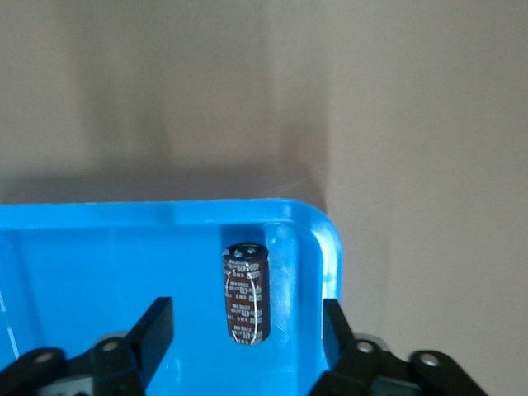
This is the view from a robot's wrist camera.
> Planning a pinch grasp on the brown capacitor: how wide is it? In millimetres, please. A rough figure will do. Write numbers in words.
twenty-eight millimetres
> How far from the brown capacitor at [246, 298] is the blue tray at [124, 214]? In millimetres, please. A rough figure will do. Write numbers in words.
eighty-eight millimetres
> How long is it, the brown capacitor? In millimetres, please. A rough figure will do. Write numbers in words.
sixty-five millimetres
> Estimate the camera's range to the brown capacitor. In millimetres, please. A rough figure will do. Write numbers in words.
one hundred ninety-nine millimetres
